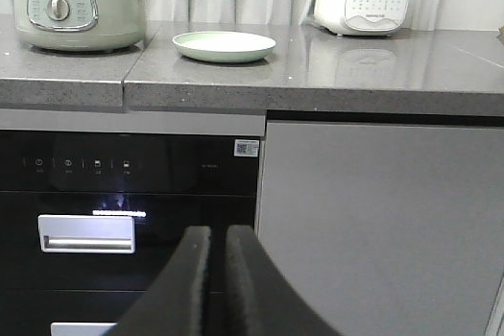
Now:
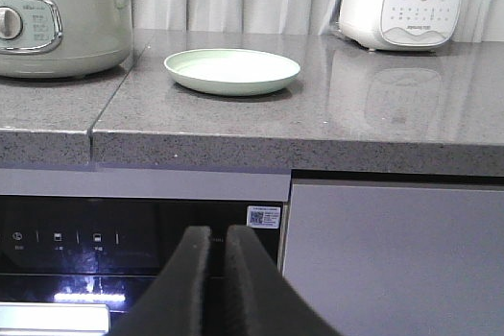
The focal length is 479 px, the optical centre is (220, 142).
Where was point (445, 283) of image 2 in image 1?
[382, 198]
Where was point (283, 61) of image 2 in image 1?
[265, 39]
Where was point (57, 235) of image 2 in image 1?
[97, 162]
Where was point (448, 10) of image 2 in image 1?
[399, 1]
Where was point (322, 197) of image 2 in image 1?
[288, 131]
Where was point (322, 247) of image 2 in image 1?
[289, 170]
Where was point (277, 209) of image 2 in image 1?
[257, 142]
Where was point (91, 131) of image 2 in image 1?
[123, 81]
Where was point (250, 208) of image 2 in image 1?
[236, 141]
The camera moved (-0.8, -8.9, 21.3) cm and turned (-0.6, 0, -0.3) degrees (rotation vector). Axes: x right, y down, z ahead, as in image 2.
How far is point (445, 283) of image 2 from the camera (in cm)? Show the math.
Same point in image 1: (382, 198)
Lens distortion: small
With the camera's turn undone = (382, 198) rotated by (0.6, 0, 0.3) degrees = (382, 194)
Parallax in y = 194 − 283 = -89 px
Pixels from centre = 194 − 142 = 52 px
Depth = (focal length × move down − pixels from centre × move ahead) ÷ parallax = (479 × (-8.9) − 52 × 21.3) ÷ (-89) = (-4263.1 − 1107.6) ÷ (-89) = -5370.7 ÷ (-89) = 60.3 cm
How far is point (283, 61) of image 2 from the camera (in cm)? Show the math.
Same point in image 1: (265, 39)
Lens distortion: small
With the camera's turn undone = (265, 39) rotated by (0.6, 0, 0.3) degrees = (266, 34)
Parallax in y = 34 − 61 = -27 px
Pixels from centre = 34 − 142 = -108 px
Depth = (focal length × move down − pixels from centre × move ahead) ÷ parallax = (479 × (-8.9) − (-108) × 21.3) ÷ (-27) = (-4263.1 − (-2300.4)) ÷ (-27) = -1962.7 ÷ (-27) = 72.7 cm
